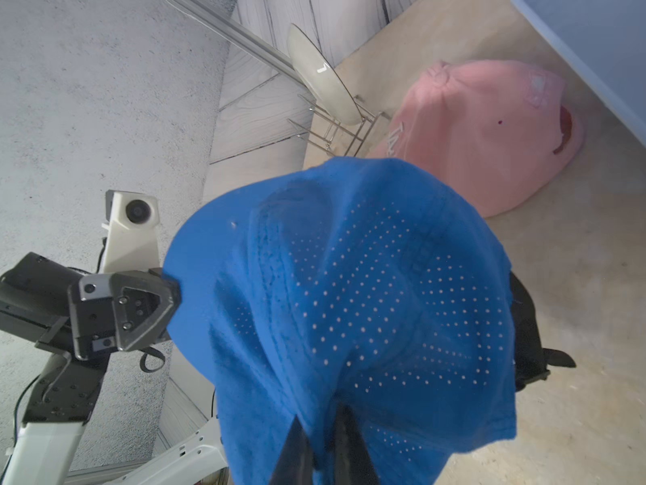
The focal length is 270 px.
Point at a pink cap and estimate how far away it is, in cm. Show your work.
Position in the image: (483, 129)
Edges: (409, 88), (563, 168)
Size in pixels = sqrt((563 - 409)**2 + (168 - 88)**2) = 174 px
Real size ~ 16.2 cm
Distance from the camera = focal length * real size / size in pixels = 270 * 16.2 / 174 = 25.1 cm
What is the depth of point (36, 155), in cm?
49.4
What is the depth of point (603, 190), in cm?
23.3
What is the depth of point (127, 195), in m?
0.251
